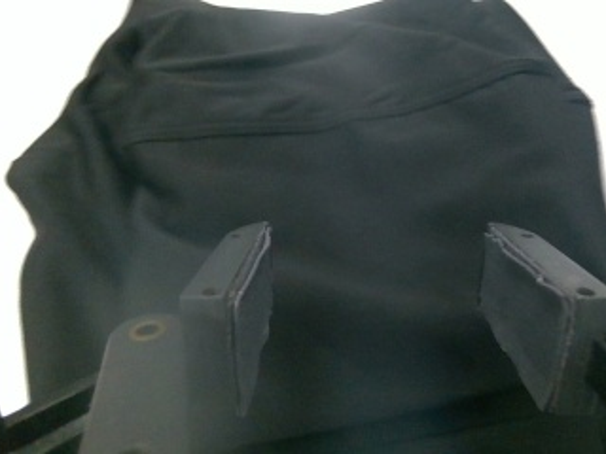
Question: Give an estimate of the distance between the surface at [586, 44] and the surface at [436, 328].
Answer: My estimate is 17.4 centimeters.

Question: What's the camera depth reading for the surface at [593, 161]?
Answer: Roughly 14.2 centimeters from the viewpoint.

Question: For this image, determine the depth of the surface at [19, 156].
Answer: Approximately 20.1 centimeters.

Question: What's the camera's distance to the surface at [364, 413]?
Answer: Somewhere near 9.6 centimeters.

